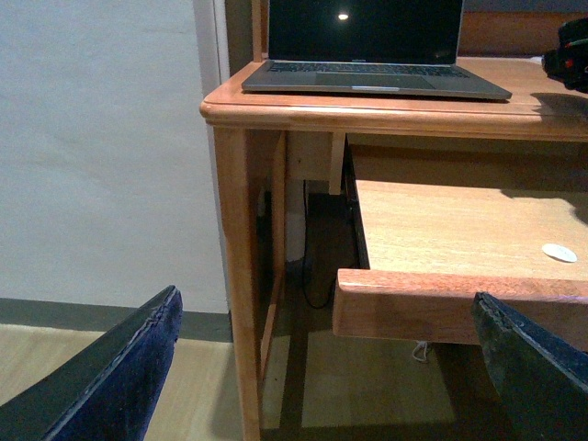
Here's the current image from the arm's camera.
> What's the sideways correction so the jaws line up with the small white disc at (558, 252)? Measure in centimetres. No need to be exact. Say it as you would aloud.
twenty-one centimetres to the right
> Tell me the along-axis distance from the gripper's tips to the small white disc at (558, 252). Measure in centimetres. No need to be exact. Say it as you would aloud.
seventeen centimetres
